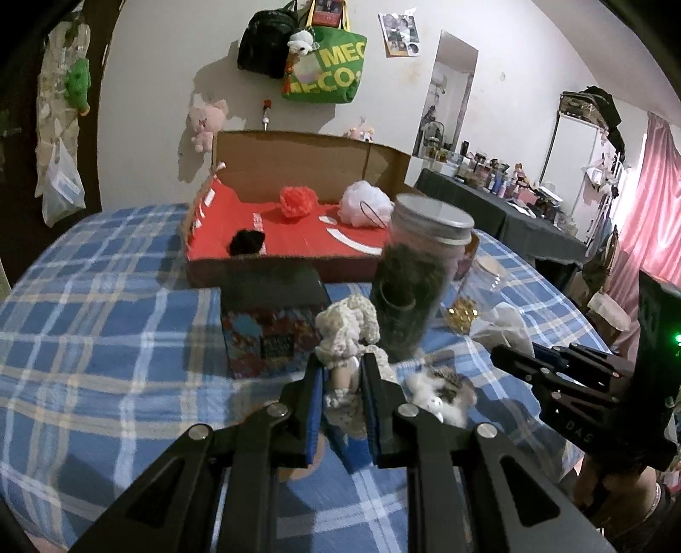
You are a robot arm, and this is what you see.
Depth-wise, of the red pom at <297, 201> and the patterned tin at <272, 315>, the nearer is the patterned tin.
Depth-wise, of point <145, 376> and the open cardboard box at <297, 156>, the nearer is point <145, 376>.
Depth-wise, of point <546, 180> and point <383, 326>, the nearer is point <383, 326>.
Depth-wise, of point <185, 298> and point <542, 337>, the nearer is point <185, 298>.
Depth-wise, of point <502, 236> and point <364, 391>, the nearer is point <364, 391>.
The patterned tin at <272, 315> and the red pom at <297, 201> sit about 276 millimetres from each other.
